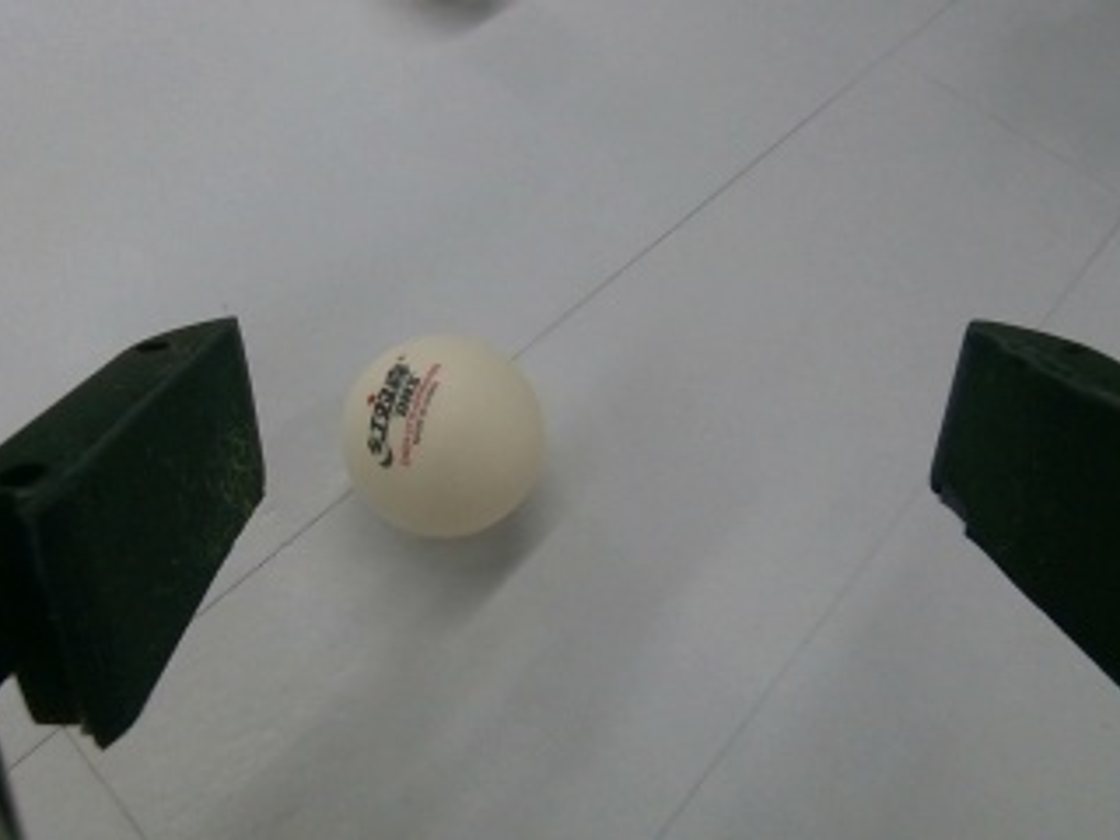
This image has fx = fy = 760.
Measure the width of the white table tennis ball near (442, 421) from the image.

roughly 1.5 inches

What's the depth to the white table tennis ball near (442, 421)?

roughly 5.3 inches

